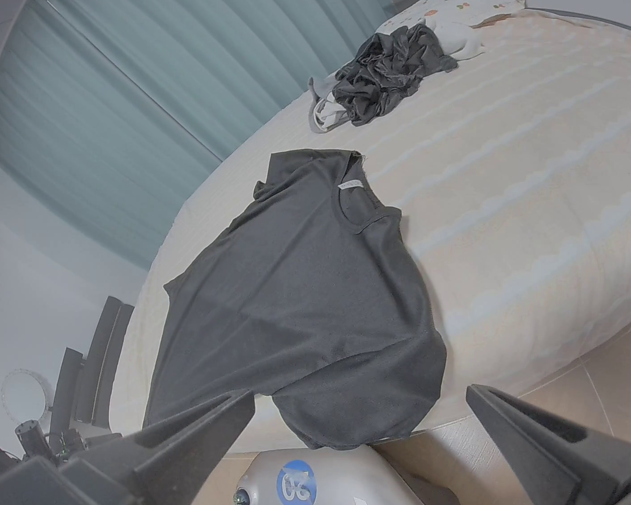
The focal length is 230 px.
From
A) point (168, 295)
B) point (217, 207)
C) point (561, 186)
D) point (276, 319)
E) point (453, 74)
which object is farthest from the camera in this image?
point (217, 207)

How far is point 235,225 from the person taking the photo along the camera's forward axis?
1.702 feet

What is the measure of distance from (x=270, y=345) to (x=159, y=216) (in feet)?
7.483

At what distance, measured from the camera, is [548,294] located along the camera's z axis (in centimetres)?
11.5

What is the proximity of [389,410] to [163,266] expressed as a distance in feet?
3.530

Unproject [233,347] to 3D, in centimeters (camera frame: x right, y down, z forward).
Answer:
(-11.3, 12.4, 29.4)

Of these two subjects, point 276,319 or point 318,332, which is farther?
point 276,319

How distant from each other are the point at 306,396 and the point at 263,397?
7.0 centimetres

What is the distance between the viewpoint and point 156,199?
1878 mm

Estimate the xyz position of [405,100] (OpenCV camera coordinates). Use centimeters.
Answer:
(16.8, -31.2, 40.3)

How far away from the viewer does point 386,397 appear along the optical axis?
15.3cm

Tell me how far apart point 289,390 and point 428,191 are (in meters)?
0.254

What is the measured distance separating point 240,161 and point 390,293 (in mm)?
1023

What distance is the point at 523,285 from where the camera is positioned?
128 millimetres

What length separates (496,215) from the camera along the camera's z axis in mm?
169

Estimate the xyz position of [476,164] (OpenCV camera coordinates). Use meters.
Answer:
(0.172, -0.102, 0.211)

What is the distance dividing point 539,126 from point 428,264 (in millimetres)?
228

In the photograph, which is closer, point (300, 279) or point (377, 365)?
point (377, 365)

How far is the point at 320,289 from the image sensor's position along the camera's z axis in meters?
0.252

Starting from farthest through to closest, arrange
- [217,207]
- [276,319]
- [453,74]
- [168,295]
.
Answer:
[217,207], [168,295], [453,74], [276,319]

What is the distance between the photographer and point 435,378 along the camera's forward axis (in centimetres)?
13.6

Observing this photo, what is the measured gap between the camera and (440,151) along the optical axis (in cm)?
25.9
